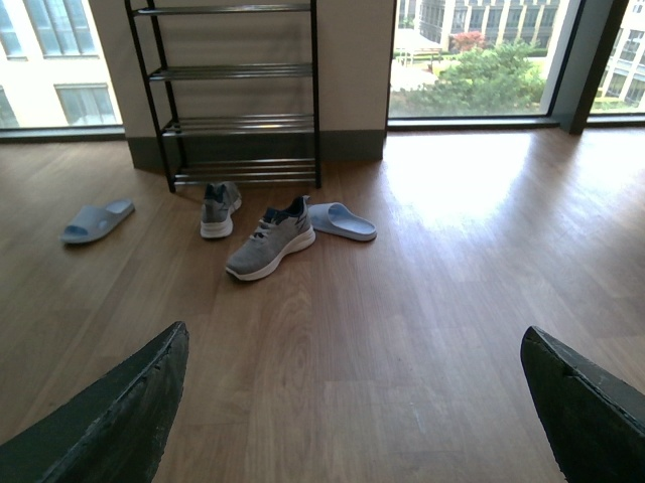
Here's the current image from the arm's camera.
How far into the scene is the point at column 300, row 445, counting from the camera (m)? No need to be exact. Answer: Approximately 0.6 meters
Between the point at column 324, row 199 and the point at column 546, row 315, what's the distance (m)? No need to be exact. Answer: Approximately 0.7 meters
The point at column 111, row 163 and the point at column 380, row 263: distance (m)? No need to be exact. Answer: Approximately 1.1 meters
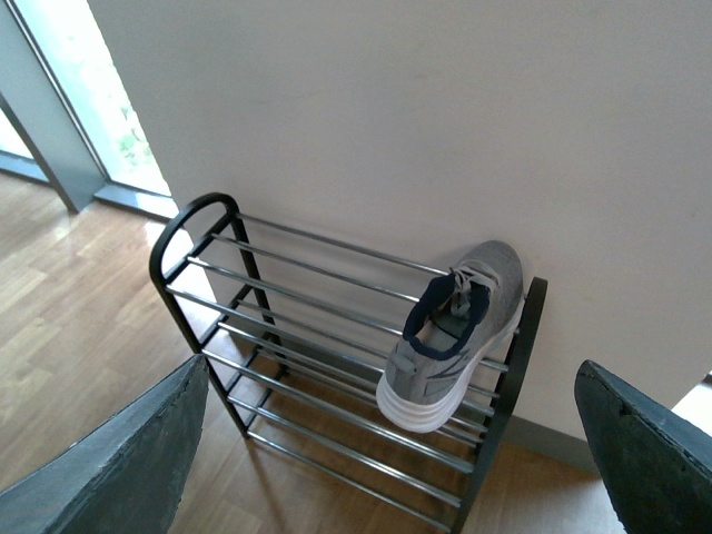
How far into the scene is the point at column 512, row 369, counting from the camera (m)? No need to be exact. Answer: Approximately 0.4 meters
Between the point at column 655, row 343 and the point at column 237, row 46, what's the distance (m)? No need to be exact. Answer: Approximately 0.6 meters
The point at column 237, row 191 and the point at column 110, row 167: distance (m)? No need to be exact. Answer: Approximately 1.2 meters
